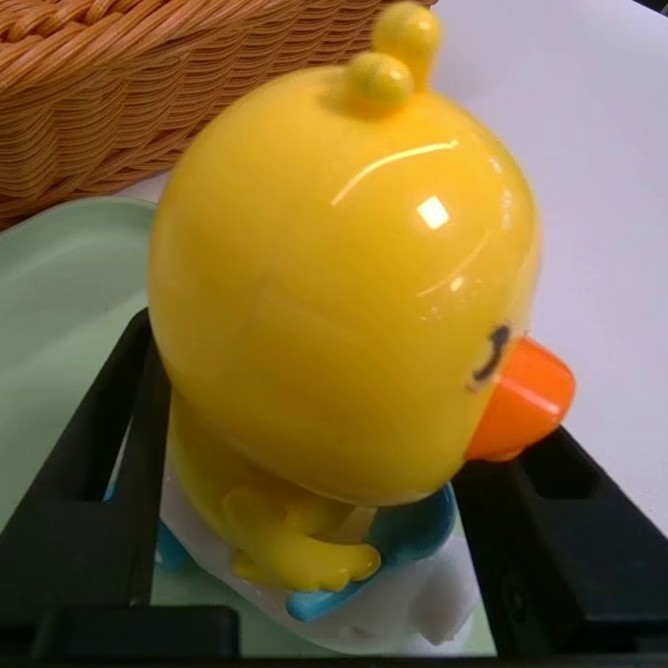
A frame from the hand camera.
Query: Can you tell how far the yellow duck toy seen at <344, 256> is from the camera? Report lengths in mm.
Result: around 71 mm
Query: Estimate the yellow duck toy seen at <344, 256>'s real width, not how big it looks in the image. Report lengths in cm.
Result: around 7.0 cm
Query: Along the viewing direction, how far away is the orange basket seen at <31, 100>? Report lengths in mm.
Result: around 139 mm
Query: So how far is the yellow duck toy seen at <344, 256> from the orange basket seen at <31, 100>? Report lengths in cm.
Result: around 10.3 cm
